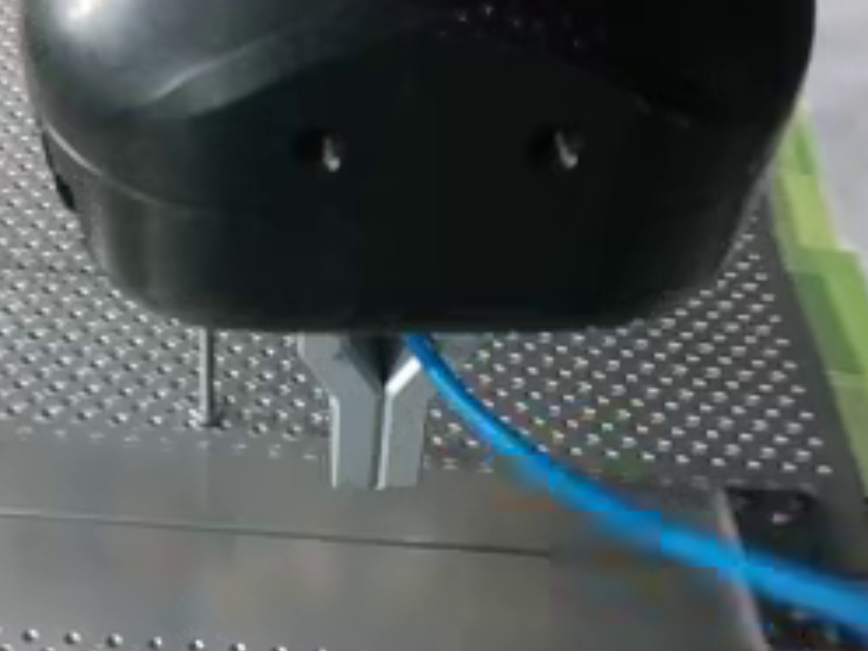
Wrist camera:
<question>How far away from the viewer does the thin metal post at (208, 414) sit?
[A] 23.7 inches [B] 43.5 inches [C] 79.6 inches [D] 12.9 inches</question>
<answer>[A]</answer>
